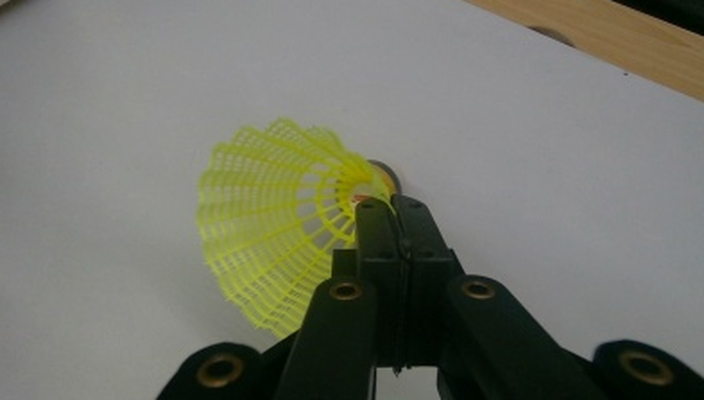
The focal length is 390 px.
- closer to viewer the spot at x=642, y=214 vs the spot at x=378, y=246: The spot at x=378, y=246.
